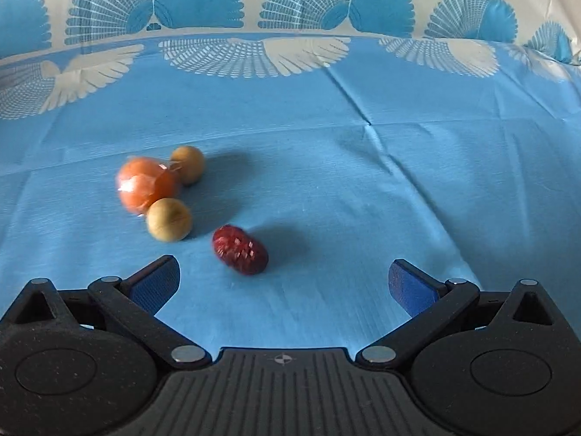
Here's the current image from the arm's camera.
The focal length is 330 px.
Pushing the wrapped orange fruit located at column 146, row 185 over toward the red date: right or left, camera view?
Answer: Right.
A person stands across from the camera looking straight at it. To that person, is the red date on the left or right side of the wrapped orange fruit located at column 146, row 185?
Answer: Left.
